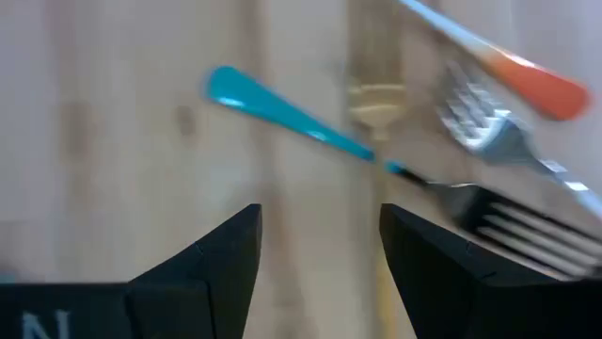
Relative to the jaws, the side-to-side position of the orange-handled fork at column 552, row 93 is 11.9cm right.
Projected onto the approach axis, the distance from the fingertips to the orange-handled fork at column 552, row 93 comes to 6.4cm.
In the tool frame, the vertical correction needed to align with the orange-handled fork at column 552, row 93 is 3.7cm up.
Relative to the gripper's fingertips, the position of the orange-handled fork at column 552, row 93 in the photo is higher.
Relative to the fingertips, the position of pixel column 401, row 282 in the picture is lower.
